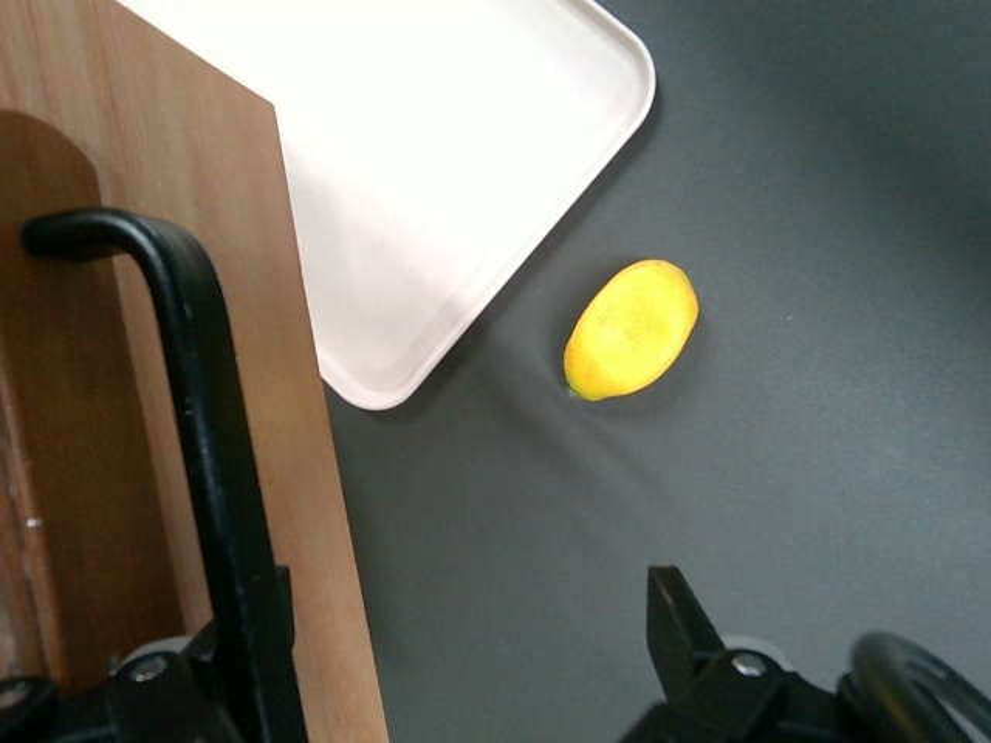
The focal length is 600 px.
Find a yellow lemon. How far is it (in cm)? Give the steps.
Pixel: (630, 328)
Endpoints: (580, 397), (681, 270)
Size in the image = √((681 − 580)² + (397 − 270)²) = 162 px
True size ≈ 8.5 cm
Distance from the camera = focal length × true size / size in the image = 600 × 8.5 / 162 = 31.5 cm
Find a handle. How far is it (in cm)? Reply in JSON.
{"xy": [203, 420], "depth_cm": 10.8}
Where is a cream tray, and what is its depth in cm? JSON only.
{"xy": [451, 172], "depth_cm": 35.7}
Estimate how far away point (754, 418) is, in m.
0.34
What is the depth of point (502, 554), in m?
0.38
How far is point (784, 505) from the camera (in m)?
0.34
